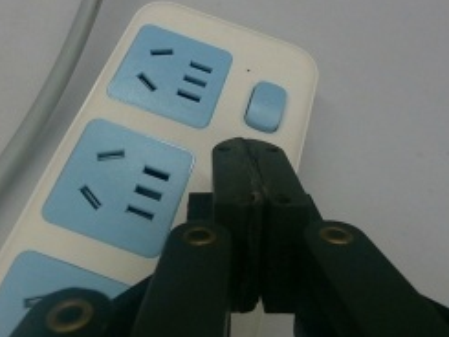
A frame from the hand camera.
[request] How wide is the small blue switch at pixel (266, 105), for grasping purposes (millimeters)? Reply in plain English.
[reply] The small blue switch at pixel (266, 105) measures 11 mm across.
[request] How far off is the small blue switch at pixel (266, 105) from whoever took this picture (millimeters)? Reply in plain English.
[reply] The camera sees the small blue switch at pixel (266, 105) at a depth of 131 mm.
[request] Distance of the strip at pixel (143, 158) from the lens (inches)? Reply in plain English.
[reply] Along the camera's viewing axis, the strip at pixel (143, 158) is 4.6 in out.
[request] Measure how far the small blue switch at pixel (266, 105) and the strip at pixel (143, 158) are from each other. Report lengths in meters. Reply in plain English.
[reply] The small blue switch at pixel (266, 105) and the strip at pixel (143, 158) are 0.044 m apart.
